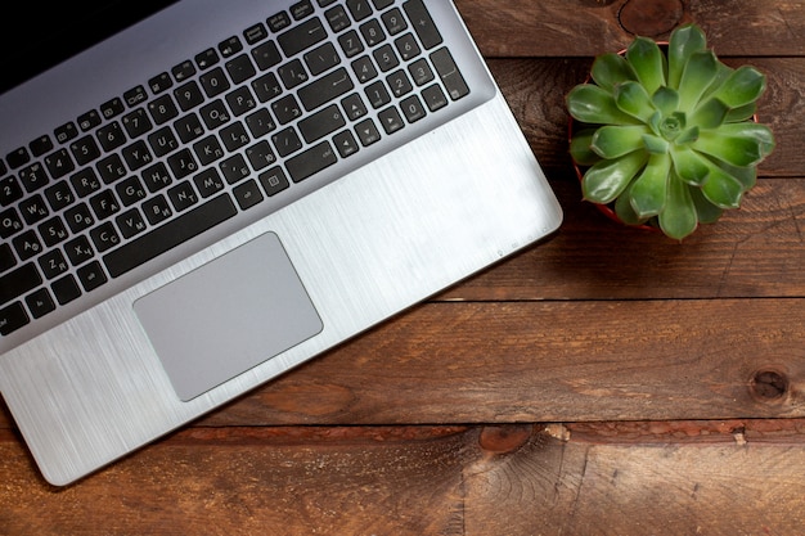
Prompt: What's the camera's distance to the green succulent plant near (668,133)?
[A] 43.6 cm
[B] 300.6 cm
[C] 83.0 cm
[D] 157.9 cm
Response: [C]

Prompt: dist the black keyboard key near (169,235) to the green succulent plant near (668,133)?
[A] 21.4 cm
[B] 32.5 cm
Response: [B]

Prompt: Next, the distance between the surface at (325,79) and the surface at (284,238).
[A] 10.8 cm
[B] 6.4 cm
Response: [A]

